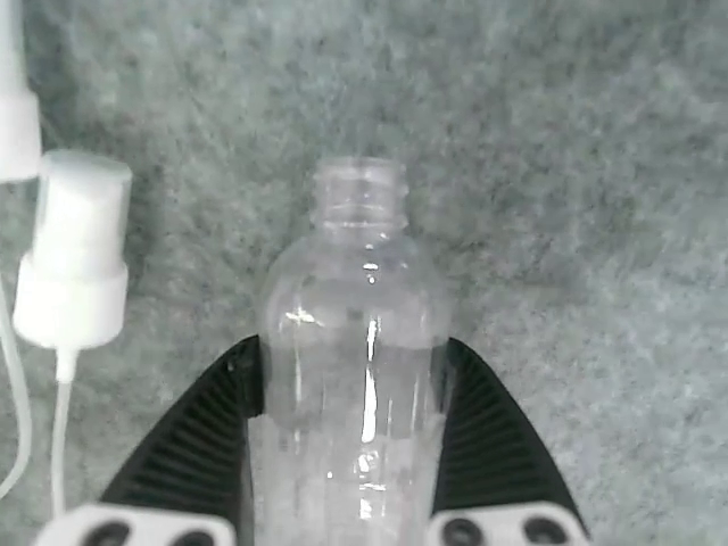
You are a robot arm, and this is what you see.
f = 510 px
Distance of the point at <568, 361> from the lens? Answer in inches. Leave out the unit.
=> 5.7
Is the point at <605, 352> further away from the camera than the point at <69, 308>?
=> Yes.
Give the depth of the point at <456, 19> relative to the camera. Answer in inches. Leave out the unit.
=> 4.4
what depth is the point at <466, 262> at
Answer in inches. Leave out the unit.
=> 5.2
